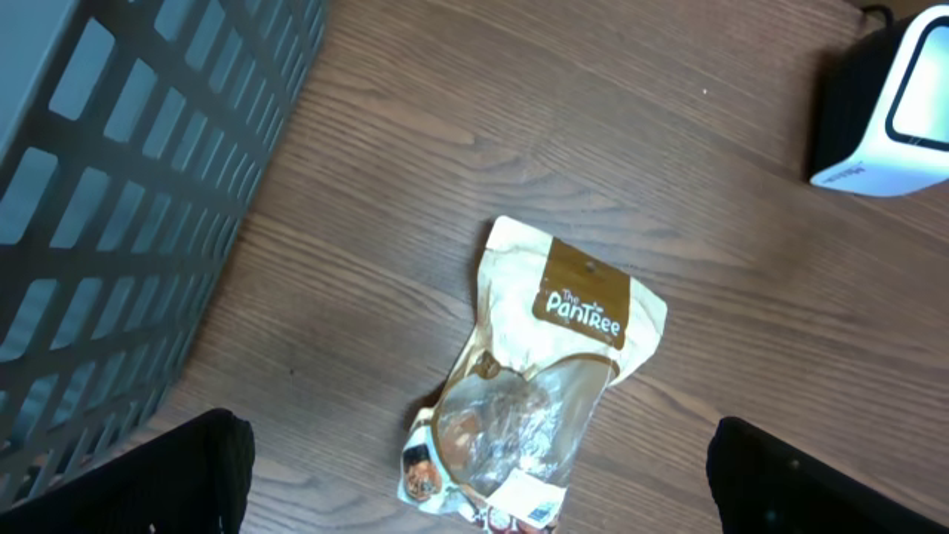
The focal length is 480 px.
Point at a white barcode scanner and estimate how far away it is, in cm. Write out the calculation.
Position in the image: (881, 141)
Opposite edges: (880, 30), (880, 196)
Apparent size = 196 - 30 = 166 px
True size ≈ 13.2 cm
Distance = focal length * true size / apparent size = 480 * 13.2 / 166 = 38.2 cm
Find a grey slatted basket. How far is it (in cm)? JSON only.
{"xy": [150, 91], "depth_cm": 16.2}
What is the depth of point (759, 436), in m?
0.082
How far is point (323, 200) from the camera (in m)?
0.360
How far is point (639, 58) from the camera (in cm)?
39.9
